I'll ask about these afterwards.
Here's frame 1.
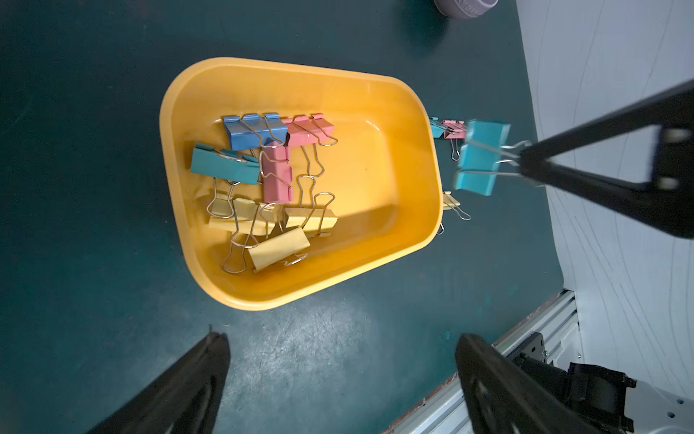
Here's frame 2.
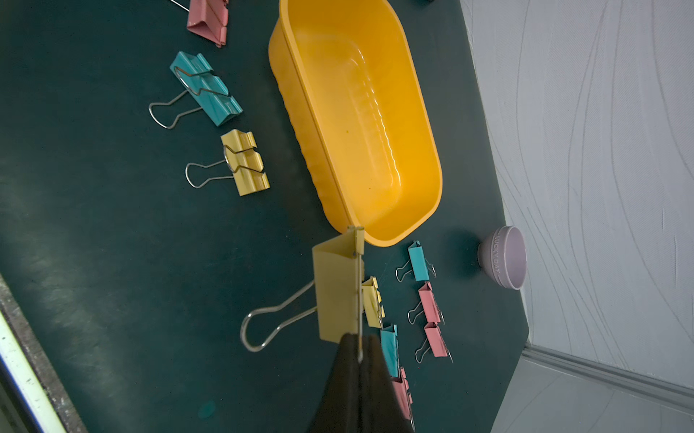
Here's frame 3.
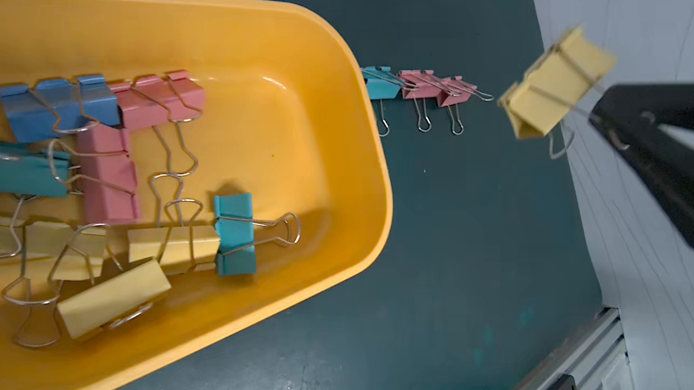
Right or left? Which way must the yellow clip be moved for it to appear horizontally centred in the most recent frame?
left

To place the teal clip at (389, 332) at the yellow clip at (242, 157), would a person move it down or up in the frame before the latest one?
up

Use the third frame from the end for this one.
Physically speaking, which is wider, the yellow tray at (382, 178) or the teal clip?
yellow tray

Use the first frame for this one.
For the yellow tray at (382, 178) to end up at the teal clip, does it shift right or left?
left

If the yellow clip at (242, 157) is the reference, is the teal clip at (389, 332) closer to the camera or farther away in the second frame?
farther

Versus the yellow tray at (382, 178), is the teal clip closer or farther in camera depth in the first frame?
closer

